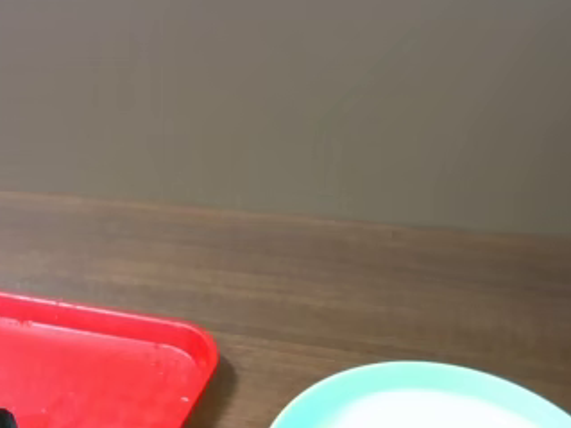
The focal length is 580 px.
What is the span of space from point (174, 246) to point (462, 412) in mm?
325

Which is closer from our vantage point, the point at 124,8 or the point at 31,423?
the point at 31,423

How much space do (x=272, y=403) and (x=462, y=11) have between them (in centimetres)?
38.9

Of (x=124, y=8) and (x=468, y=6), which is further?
(x=124, y=8)

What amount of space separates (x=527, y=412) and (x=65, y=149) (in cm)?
55.3

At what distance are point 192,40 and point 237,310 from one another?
0.286 metres

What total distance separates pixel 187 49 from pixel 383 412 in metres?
0.414

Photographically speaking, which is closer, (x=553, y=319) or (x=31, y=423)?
(x=31, y=423)

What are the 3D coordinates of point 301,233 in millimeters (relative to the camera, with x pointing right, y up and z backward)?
(17, -20, -602)

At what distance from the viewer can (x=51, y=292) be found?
19.48 inches

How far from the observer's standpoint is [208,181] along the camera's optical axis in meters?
0.654

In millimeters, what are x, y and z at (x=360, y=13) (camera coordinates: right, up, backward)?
(72, 190, -552)

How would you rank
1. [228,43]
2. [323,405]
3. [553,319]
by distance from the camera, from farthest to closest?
[228,43], [553,319], [323,405]

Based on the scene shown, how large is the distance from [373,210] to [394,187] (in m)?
0.035

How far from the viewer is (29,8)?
61.3 cm

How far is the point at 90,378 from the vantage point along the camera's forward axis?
389mm

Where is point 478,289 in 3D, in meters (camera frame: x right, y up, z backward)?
(0.170, -0.066, -0.504)

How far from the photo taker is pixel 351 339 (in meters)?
0.436

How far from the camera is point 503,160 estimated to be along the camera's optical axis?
22.90 inches

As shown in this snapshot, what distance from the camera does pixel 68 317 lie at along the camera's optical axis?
441 millimetres

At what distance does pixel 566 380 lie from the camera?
1.282 feet

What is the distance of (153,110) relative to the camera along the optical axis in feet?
2.072

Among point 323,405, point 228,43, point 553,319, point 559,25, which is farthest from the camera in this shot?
point 228,43
